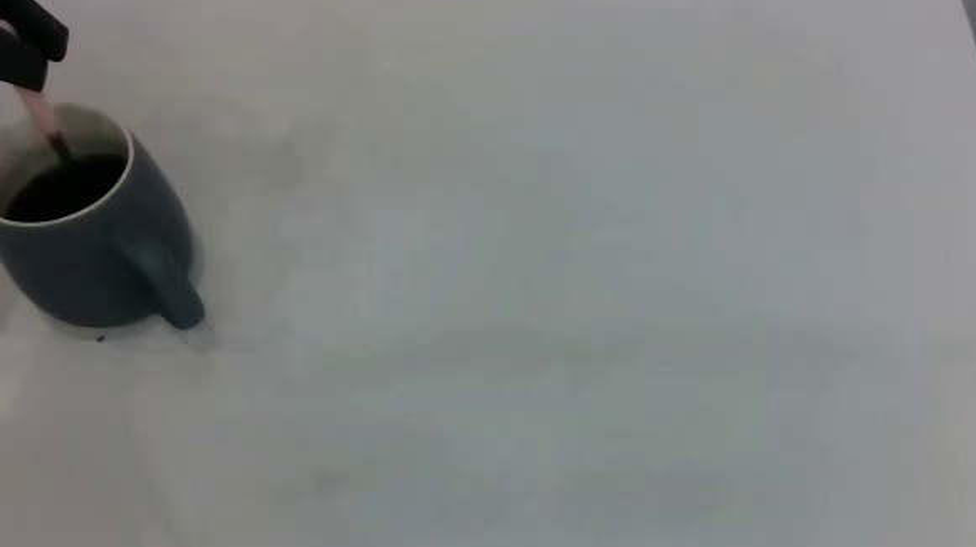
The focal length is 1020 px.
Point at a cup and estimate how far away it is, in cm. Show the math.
Pixel: (83, 249)
Edge pixels: (101, 113), (101, 328)
Apparent size = 328 - 113 = 215 px
Actual size ~ 11.1 cm
Distance from the camera = focal length * actual size / apparent size = 1020 * 11.1 / 215 = 52.7 cm
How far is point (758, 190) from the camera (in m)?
0.613
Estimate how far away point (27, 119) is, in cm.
52.7
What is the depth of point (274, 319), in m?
0.561
